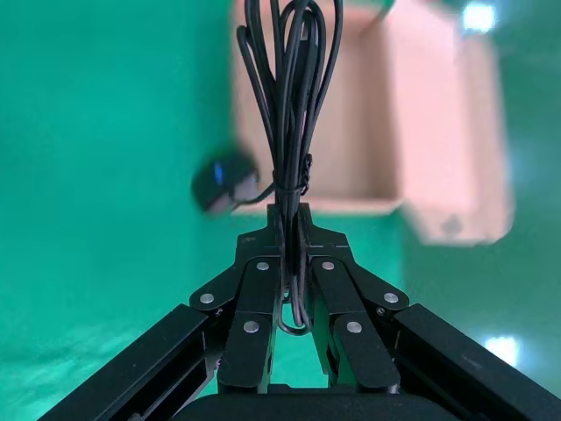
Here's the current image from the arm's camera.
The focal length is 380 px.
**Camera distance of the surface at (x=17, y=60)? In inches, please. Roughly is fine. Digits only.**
13

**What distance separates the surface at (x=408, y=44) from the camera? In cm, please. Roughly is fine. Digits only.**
47

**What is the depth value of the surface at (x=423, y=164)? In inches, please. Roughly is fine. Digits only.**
18

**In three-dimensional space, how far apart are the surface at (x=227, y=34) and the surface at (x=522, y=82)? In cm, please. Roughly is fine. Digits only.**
41

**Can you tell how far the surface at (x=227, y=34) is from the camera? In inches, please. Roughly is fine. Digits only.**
16

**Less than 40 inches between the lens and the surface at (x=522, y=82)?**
yes

